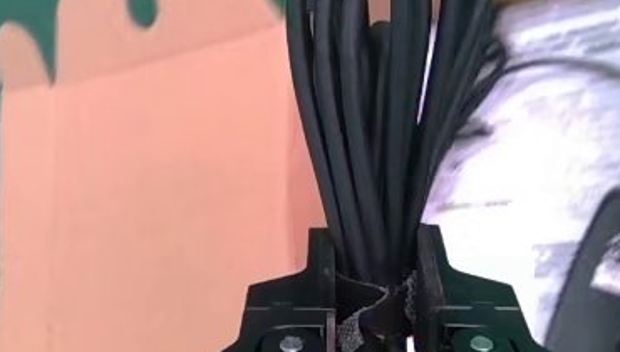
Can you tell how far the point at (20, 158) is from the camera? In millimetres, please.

Looks like 449 mm.

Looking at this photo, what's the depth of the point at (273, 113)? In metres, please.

The point at (273, 113) sits about 0.326 m away.

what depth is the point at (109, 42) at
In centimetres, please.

The depth is 40.8 cm.

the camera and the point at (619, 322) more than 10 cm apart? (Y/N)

Y

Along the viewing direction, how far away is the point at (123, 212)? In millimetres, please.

Depth: 387 mm.

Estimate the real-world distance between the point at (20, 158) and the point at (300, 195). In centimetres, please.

I get 21.7 cm.

